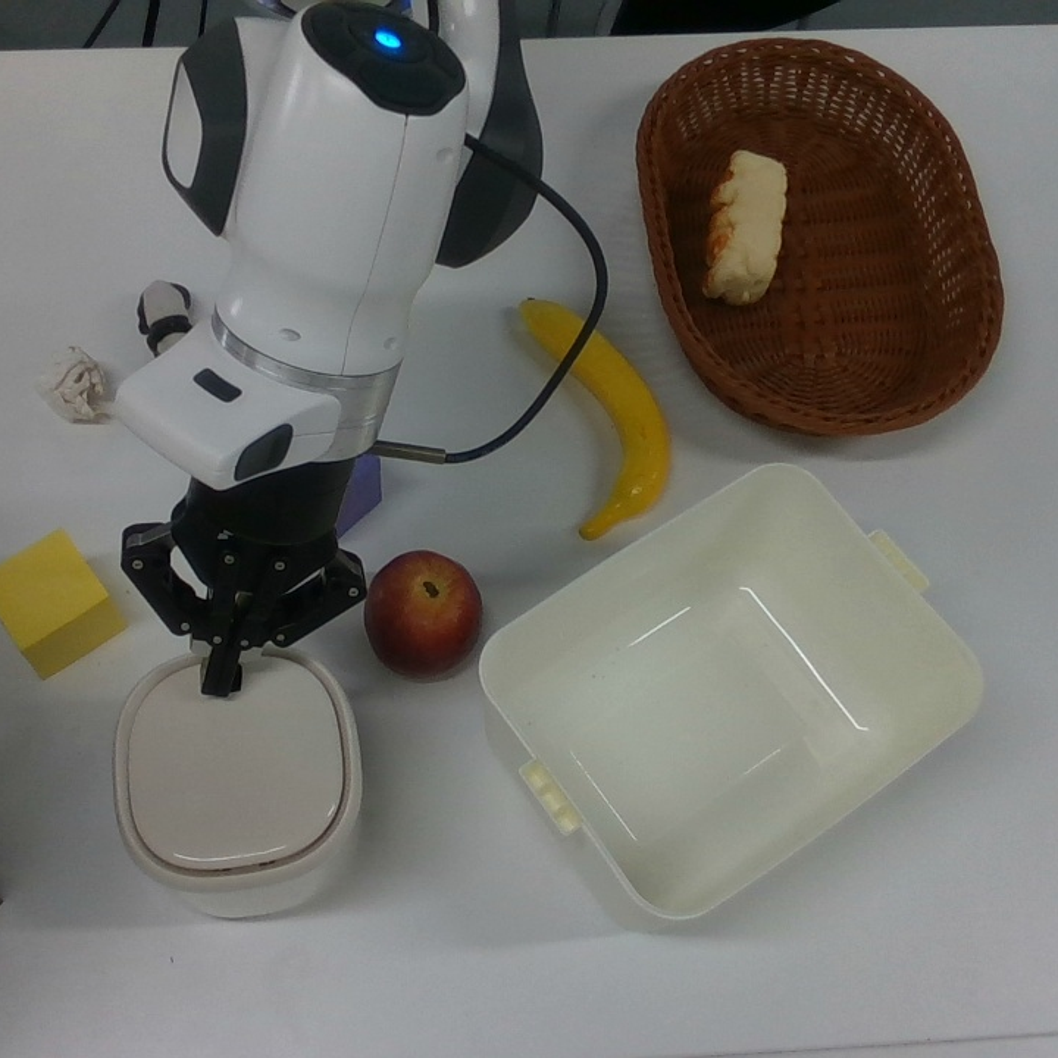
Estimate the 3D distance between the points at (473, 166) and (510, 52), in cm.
6.7
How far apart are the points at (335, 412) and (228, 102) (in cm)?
13.7
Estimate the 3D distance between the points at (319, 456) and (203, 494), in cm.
6.8
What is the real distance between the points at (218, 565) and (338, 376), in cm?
13.6
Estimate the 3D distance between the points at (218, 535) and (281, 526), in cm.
4.7
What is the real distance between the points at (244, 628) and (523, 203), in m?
0.258
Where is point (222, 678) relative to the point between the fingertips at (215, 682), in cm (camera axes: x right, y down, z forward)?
0.6, -0.4, -1.1
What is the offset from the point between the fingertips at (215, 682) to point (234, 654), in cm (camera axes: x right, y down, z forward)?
1.5, -1.8, -2.7
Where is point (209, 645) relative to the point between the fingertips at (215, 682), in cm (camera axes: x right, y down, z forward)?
0.3, -2.3, -3.5
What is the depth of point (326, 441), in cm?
57.5
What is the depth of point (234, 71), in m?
0.560
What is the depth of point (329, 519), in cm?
62.8
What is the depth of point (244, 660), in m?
0.704
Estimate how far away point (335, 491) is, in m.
0.617
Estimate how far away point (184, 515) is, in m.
0.650
